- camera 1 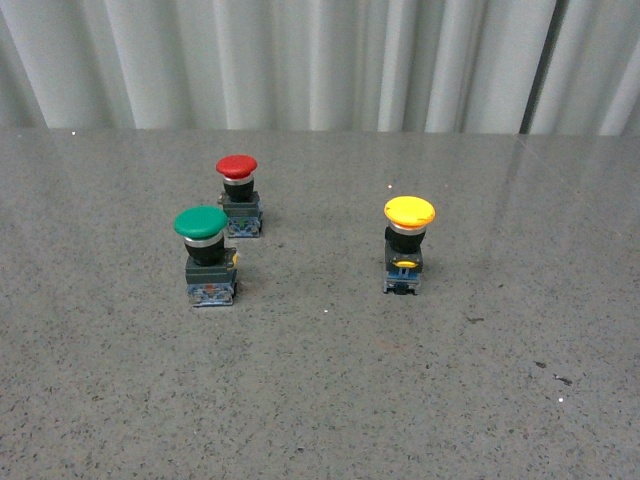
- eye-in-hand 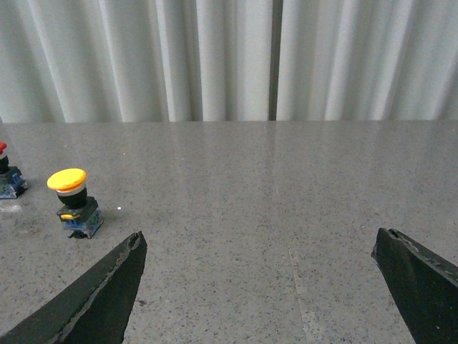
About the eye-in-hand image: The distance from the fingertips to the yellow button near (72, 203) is 28.3 cm.
